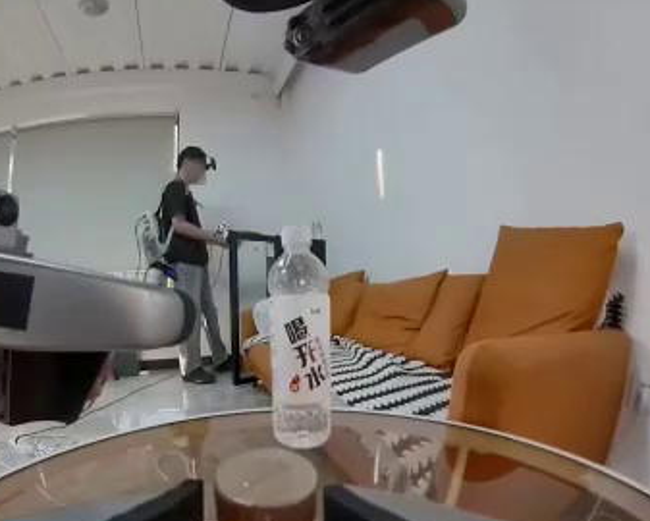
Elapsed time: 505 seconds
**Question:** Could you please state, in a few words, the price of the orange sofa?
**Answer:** The photo cannot show that.

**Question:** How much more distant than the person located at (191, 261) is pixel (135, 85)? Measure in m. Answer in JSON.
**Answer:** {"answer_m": 0.46}

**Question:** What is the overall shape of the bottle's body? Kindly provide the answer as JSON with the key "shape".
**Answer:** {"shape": "cylindrical"}

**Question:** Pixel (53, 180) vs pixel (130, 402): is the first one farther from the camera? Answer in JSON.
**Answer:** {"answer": true}

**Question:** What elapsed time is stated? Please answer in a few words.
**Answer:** 505 seconds

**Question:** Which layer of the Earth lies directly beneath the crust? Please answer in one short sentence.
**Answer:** The mantle lies directly beneath the crust.

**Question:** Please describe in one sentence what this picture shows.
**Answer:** A clear plastic bottle with a white label stands on a glass table in a white-walled room, with an orange sofa behind it and a person in dark headwear standing in the background.

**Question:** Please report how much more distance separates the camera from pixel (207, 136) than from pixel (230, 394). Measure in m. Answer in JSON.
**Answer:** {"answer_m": 1.16}

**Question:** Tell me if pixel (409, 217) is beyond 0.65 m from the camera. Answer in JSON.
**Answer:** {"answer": true}

